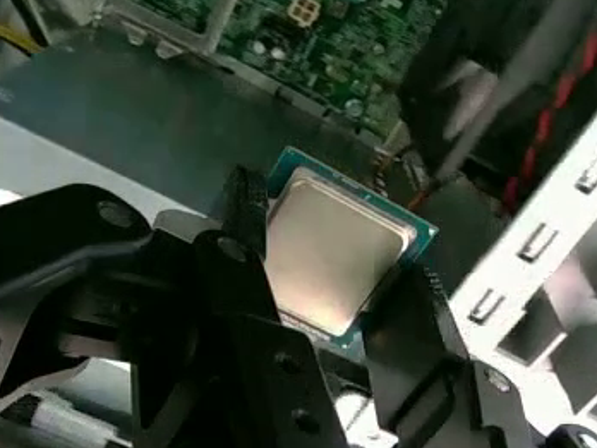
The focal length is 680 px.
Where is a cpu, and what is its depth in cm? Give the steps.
Position in the image: (325, 248)
Edges: (290, 314), (362, 185)
Apparent span = sqrt((362 - 290)^2 + (314 - 185)^2) = 148 px
True span ≈ 3.4 cm
Distance = focal length * true span / apparent span = 680 * 3.4 / 148 = 15.6 cm
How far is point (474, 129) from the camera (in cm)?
17.2
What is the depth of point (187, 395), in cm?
9.6
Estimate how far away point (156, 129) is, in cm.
22.2
